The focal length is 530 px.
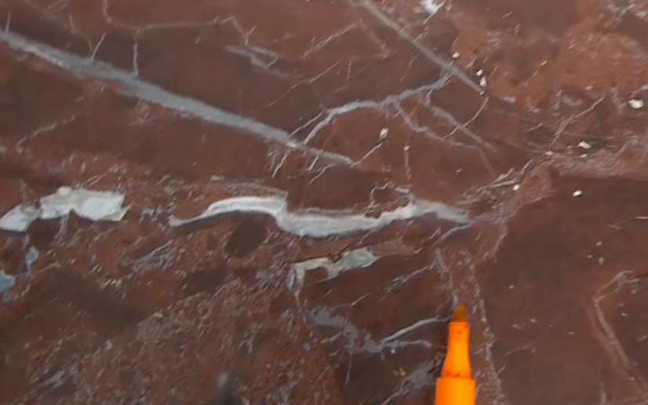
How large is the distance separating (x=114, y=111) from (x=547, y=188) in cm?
20.2

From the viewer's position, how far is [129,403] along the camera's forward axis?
226 millimetres

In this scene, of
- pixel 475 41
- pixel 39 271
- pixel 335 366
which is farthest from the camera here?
pixel 475 41

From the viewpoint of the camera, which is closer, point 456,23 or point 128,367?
point 128,367

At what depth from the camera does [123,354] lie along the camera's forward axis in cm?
23.2

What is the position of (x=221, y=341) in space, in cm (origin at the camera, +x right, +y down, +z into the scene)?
(-3.6, 4.9, 23.0)

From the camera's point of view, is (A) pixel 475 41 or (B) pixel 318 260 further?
(A) pixel 475 41

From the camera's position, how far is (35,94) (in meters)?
0.272

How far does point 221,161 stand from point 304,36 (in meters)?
0.073

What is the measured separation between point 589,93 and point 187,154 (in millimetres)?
200

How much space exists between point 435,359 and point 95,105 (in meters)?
0.183

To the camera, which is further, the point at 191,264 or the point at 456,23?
the point at 456,23

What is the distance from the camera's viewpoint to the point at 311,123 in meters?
0.258

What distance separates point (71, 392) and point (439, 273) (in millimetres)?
140

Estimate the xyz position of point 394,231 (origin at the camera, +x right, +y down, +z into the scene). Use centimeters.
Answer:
(3.3, 1.2, 23.8)

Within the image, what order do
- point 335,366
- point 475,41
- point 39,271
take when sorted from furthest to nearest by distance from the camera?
point 475,41
point 39,271
point 335,366

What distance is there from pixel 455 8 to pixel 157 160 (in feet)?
0.537

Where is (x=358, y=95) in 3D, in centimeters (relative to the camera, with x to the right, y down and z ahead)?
(1.8, -5.0, 26.2)

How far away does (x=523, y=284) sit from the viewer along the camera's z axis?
0.742ft

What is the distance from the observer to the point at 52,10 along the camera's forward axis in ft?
0.940

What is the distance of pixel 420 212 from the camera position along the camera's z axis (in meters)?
0.240

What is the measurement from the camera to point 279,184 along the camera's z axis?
0.250 metres

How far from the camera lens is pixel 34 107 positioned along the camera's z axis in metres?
0.270
